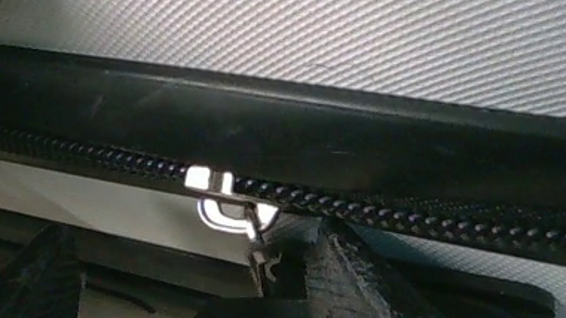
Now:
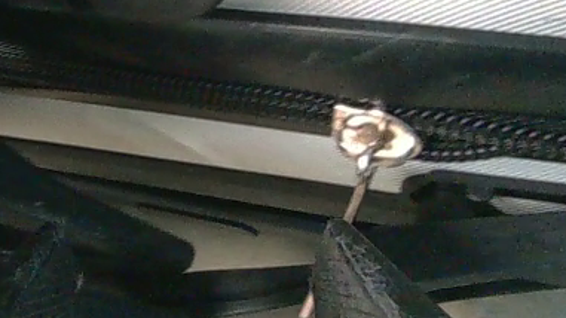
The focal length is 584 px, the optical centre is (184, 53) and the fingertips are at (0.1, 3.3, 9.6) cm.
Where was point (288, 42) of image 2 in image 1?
[73, 85]
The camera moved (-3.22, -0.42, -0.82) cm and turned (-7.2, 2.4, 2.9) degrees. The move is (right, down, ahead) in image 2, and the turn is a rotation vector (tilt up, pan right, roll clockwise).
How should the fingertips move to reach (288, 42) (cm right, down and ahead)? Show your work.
Match in image 1: (73, 85)
Lens distortion: small
Corrected for the turn = (73, 85) rotated by (7.2, -2.4, -2.9) degrees = (47, 18)
Parallax in x = 47 − 288 = -241 px
Pixels from centre = 47 − 184 = -137 px
Depth = (focal length × move right − pixels from centre × move ahead) / parallax = (584 × (-3.22) − (-137) × (-0.82)) / (-241) = (-1880.48 − 112.34) / (-241) = -1992.82 / (-241) = 8.3 cm
Right of the camera = (x − centre x) × depth / focal length = (288 − 184) × 8.3 / 584 = 1.5 cm
Down from the camera = (y − centre y) × depth / focal length = (42 − 53) × 8.3 / 584 = -0.2 cm
Offset = (right, down, depth) − fingertips = (1.5, -0.2, 8.3) − (0.1, 3.3, 9.6) = (1.4, -3.5, -1.3) cm
Between the fingers? no
